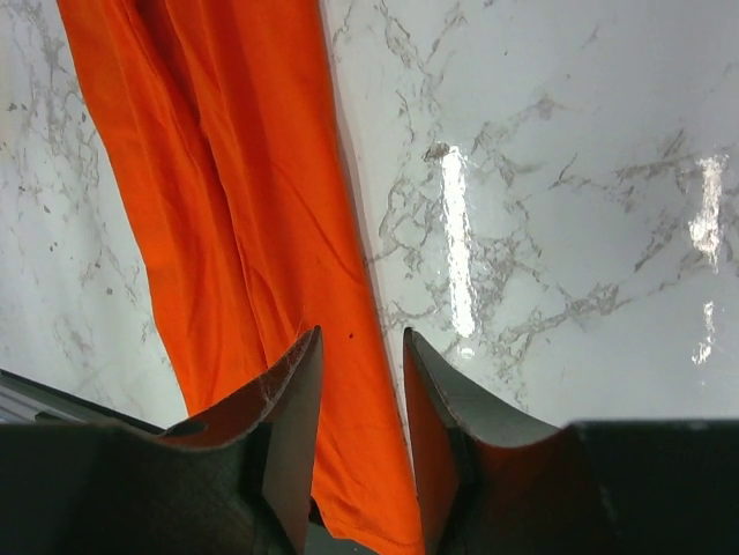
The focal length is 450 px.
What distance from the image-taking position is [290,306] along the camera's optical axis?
27.9 cm

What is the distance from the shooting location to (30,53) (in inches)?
14.11

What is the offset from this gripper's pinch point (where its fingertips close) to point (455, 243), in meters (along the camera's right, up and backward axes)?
(0.044, 0.038, -0.069)

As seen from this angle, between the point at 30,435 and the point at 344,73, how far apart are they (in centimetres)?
21.9

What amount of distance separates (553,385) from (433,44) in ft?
0.542

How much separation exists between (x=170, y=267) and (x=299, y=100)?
0.177 metres

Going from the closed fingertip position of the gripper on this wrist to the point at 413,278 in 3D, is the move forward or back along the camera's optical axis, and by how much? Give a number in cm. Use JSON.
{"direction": "forward", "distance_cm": 8.7}

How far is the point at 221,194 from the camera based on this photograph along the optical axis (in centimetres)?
28.5

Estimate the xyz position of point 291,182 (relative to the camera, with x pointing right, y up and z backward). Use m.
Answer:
(-0.042, 0.054, -0.251)

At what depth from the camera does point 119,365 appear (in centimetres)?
44.1

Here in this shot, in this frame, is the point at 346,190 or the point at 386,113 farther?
the point at 346,190

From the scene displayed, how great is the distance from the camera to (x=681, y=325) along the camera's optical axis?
0.178 metres

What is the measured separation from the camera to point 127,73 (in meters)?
0.276

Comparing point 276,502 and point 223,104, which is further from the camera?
point 223,104

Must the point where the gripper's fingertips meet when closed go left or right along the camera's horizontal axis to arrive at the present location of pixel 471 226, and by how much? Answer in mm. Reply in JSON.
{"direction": "right", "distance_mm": 51}

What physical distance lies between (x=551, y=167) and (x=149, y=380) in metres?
0.390

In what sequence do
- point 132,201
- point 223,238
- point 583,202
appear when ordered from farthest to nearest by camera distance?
point 132,201 → point 223,238 → point 583,202

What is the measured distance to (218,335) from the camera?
1.082 ft

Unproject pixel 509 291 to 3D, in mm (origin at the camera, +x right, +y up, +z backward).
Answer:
(67, -6, -211)

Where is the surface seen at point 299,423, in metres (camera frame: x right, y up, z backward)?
(-0.015, -0.032, -0.099)

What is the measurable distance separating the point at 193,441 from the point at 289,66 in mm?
207

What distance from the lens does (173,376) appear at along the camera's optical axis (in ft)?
1.291

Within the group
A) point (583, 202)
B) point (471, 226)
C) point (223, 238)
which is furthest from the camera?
point (223, 238)

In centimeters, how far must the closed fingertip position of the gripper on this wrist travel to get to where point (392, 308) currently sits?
10.1

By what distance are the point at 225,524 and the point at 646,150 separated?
182 mm

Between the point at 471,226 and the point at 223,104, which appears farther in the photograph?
the point at 223,104

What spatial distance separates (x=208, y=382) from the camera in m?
0.353
